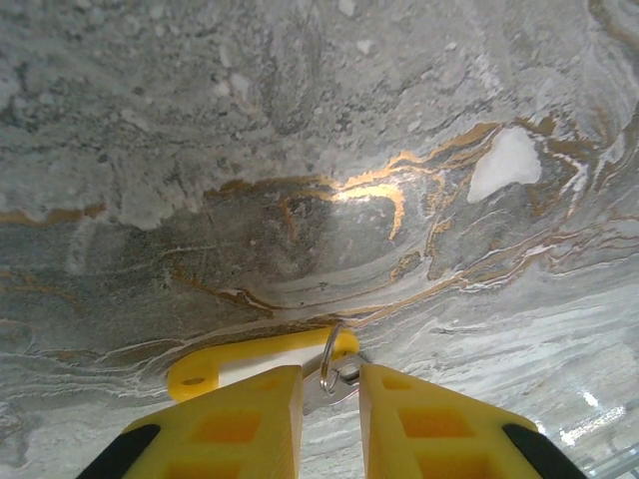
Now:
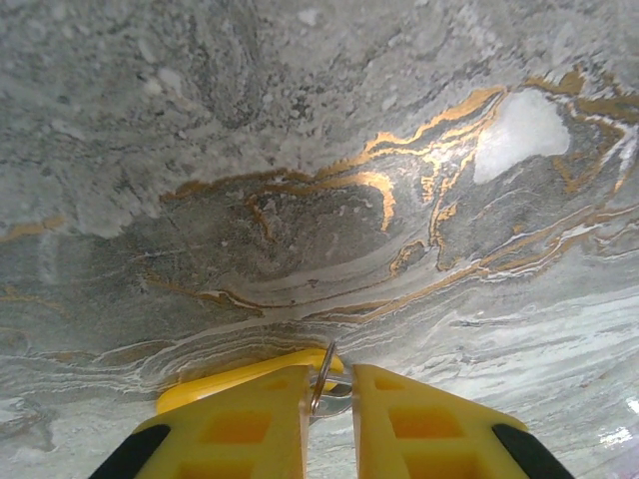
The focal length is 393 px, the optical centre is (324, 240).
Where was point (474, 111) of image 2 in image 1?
[476, 140]
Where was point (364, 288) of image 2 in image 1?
[365, 293]
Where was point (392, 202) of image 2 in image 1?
[402, 213]
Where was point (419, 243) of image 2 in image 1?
[417, 253]
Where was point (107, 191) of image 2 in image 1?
[156, 182]
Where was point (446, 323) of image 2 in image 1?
[427, 330]
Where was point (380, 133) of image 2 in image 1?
[403, 151]
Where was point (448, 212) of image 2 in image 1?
[444, 226]
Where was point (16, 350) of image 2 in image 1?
[17, 347]
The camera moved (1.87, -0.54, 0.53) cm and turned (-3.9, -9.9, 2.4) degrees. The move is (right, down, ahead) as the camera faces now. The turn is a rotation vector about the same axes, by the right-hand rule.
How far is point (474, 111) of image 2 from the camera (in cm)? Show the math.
Match in image 1: (476, 140)
Lens distortion: small
Without the rotation = (476, 140) rotated by (3.9, 9.9, -2.4) degrees = (559, 92)
Disparity in x = 559 − 474 = 85 px
Pixels from centre = 559 − 324 = 235 px
Depth = (focal length × move right − pixels from centre × move ahead) ÷ disparity = (393 × 1.87 − 235 × 0.53) ÷ 85 = (734.91 − 124.55) ÷ 85 = 610.36 ÷ 85 = 7.2 cm
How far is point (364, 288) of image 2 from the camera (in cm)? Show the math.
Match in image 1: (365, 293)
Lens distortion: small
Without the rotation = (365, 293) rotated by (3.9, 9.9, -2.4) degrees = (437, 264)
Disparity in x = 437 − 364 = 73 px
Pixels from centre = 437 − 324 = 113 px
Depth = (focal length × move right − pixels from centre × move ahead) ÷ disparity = (393 × 1.87 − 113 × 0.53) ÷ 73 = (734.91 − 59.89) ÷ 73 = 675.02 ÷ 73 = 9.2 cm
